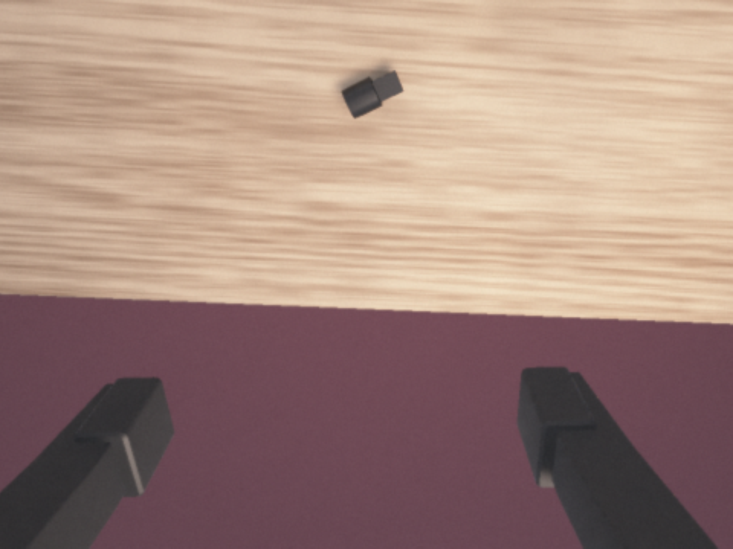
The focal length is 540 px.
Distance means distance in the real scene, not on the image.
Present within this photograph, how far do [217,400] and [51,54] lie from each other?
133.3 centimetres

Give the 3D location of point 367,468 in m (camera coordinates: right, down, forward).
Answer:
(0.004, 0.605, 1.692)

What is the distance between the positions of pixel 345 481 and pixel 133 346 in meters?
0.758

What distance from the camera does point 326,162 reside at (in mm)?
389

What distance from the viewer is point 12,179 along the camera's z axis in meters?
0.402

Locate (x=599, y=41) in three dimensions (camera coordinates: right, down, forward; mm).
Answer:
(151, -151, 347)

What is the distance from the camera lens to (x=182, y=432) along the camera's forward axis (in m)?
1.636

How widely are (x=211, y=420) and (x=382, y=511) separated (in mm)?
638

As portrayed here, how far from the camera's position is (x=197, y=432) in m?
1.635

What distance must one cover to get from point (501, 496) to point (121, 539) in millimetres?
1276

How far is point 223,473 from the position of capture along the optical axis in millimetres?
1713

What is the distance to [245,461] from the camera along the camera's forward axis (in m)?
1.687

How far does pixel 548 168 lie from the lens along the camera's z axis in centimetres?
38.6

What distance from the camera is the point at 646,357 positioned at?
1.473 meters

